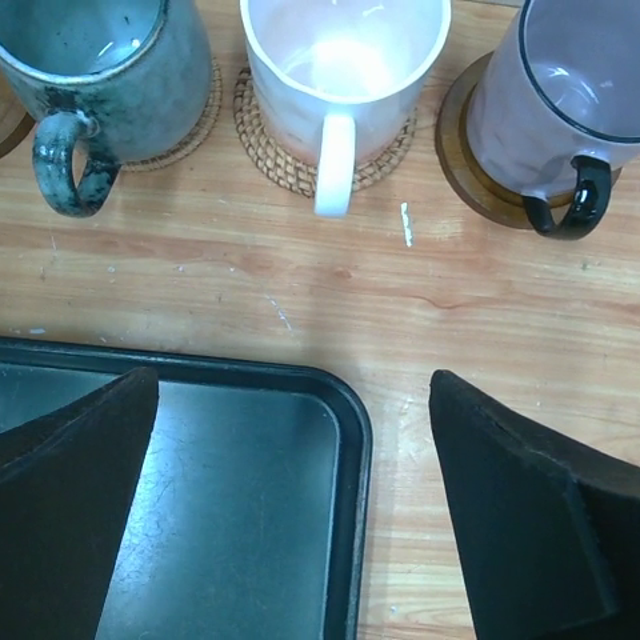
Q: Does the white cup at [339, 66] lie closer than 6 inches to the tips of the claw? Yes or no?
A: No.
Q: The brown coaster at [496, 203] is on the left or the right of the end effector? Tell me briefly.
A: Right, that's it.
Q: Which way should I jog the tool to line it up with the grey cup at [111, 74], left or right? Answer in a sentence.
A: I'd say left.
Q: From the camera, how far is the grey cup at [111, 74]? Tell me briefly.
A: Estimated at 8.2 inches.
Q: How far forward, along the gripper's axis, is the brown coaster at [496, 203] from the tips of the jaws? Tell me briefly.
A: Still 6.2 inches.
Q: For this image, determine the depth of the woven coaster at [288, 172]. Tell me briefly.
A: About 11.8 inches from the camera.
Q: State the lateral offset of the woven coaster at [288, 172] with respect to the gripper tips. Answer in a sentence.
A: My estimate is 0.3 inches to the left.
